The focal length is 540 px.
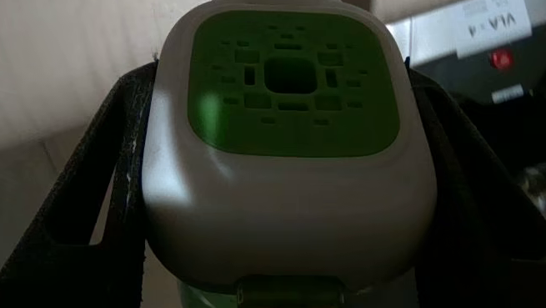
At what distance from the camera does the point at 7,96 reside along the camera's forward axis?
0.944ft

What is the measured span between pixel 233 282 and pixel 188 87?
0.102 feet

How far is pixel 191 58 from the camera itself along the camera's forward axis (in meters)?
0.09

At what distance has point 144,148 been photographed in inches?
3.38

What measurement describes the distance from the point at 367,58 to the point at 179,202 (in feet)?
0.13

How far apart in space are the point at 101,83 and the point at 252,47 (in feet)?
0.70

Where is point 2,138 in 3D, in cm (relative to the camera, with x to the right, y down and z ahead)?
(-15.5, -0.9, 30.1)

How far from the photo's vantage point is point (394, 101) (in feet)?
0.29

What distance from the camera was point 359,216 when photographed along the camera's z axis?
3.12 inches

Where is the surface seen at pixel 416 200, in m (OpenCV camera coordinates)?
(0.021, 0.007, 0.082)

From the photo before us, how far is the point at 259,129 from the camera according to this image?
0.265 feet

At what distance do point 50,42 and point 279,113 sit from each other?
0.762 feet

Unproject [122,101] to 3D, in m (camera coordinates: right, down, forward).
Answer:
(-0.029, -0.010, 0.100)

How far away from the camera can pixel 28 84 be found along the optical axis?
0.934 ft

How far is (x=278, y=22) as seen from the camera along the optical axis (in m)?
0.09

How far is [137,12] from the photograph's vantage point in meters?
0.27

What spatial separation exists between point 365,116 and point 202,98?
25mm

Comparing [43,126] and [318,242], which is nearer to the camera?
[318,242]

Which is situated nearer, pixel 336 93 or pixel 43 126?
pixel 336 93

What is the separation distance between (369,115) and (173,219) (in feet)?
0.11

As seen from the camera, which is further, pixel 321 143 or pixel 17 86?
pixel 17 86
